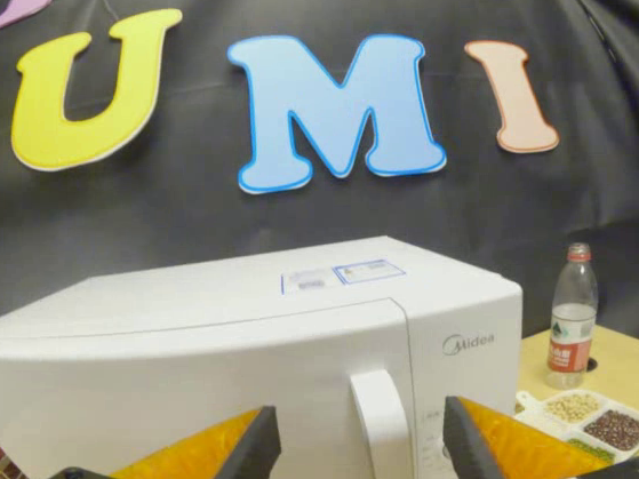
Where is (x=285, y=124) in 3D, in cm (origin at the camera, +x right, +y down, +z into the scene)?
(-6.0, -22.0, 58.5)

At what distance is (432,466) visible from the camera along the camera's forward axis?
0.650 ft

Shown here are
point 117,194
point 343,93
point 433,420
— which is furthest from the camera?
point 343,93

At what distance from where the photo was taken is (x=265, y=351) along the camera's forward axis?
0.570ft

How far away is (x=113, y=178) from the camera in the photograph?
1.744ft

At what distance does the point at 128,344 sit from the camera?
0.173 metres

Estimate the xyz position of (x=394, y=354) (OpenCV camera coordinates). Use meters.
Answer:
(0.039, 0.070, 0.183)

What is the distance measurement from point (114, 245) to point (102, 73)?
36.1 centimetres

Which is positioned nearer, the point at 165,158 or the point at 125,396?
the point at 125,396

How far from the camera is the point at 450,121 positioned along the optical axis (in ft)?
2.099

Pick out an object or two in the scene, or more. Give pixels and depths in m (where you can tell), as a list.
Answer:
- white microwave oven (214, 375): 0.172 m
- plastic water bottle (570, 314)

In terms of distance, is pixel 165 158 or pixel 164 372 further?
pixel 165 158

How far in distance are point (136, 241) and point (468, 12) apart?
89.8cm

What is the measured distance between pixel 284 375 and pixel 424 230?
20.16 inches

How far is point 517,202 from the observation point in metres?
0.659

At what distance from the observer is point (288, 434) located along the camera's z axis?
0.182 m

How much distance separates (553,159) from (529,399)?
1.903ft

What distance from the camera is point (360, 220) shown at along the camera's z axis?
0.615m
